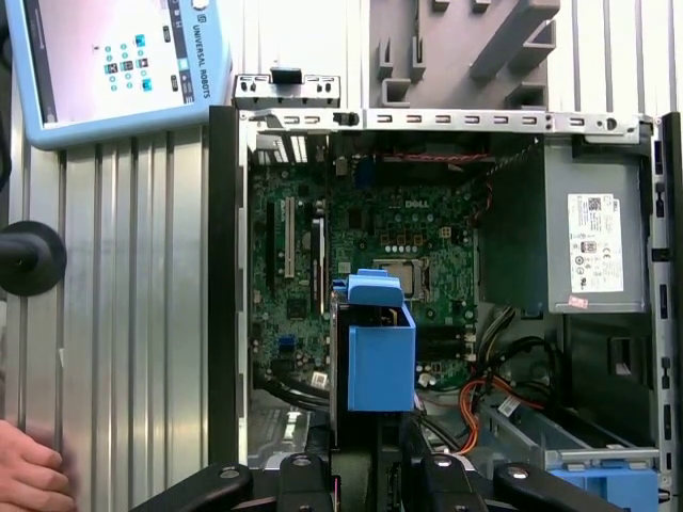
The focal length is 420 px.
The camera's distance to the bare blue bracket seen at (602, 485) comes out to 0.314 m.
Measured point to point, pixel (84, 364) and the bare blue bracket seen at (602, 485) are 0.508 m apart.
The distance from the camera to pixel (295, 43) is 0.486 m.
